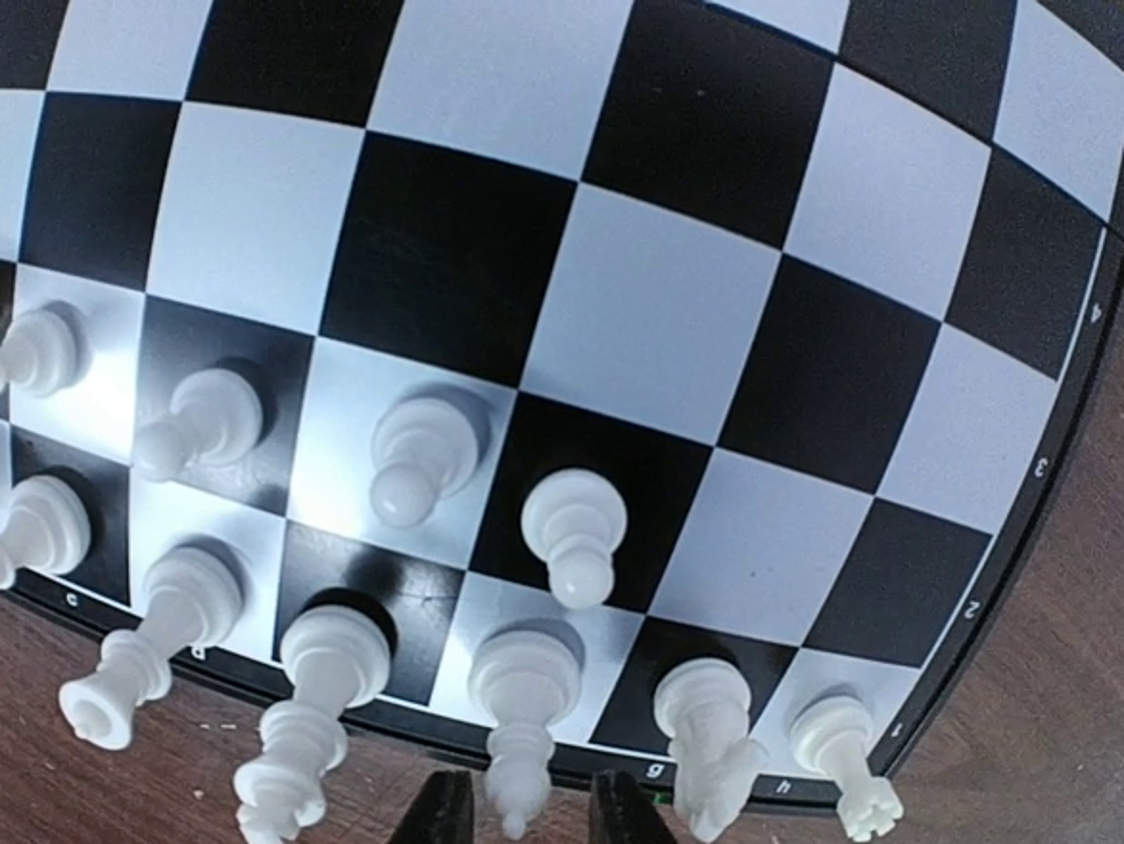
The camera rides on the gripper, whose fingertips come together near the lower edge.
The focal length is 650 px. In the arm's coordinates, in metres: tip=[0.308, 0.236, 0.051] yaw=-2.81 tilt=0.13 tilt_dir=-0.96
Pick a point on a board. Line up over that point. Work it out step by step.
Board: at (743, 259)
Spot straight below the gripper: (530, 804)
Error right in the image ≈ 0.031 m
Error up in the image ≈ 0.080 m
Image right, in the arm's axes = (cos(yaw), sin(yaw)) = (cos(-2.81), sin(-2.81)) = (-0.946, -0.326)
Image up, in the arm's axes = (-sin(yaw), cos(yaw)) = (0.326, -0.946)
Move = error right × image right + error up × image up = 0.031 × (-0.946, -0.326) + 0.080 × (0.326, -0.946) = (-0.003, -0.086) m
Target = tip + move = (0.308, 0.236) + (-0.003, -0.086) = (0.305, 0.150) m
Length of the move = √((-0.003)² + (-0.086)²) = 0.086 m
Lined up already (within 0.02 m)? 0.086 ≥ 0.02, so no
